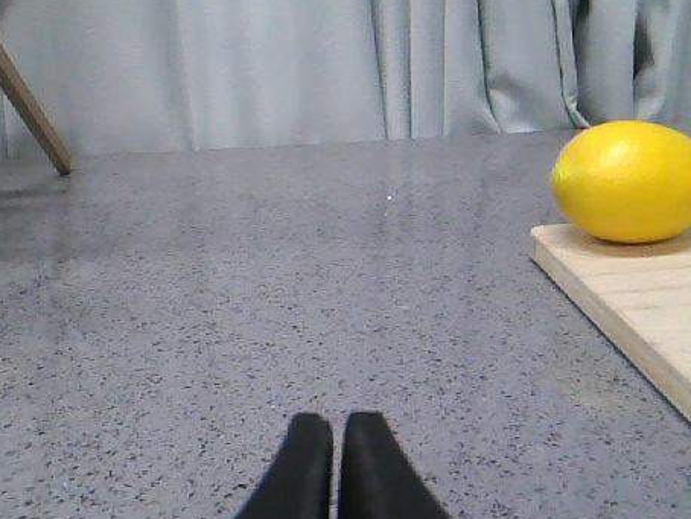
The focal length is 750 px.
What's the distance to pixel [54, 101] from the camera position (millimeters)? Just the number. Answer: 730
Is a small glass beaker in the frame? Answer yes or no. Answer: No
